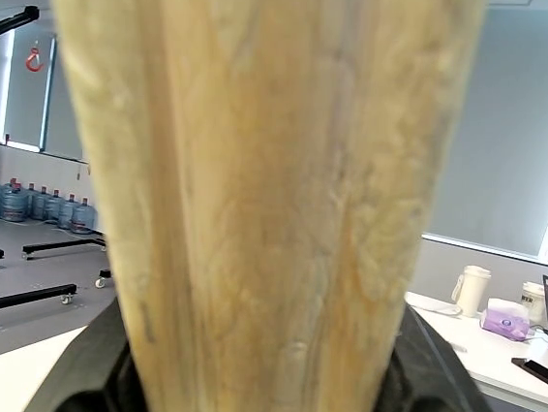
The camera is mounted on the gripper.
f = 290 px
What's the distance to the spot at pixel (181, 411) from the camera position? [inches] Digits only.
2.2
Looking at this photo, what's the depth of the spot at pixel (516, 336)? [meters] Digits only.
0.948
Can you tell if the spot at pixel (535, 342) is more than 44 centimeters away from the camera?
yes
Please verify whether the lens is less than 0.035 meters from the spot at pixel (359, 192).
no
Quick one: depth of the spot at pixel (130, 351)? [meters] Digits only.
0.056
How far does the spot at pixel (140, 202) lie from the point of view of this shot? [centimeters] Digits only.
4.7
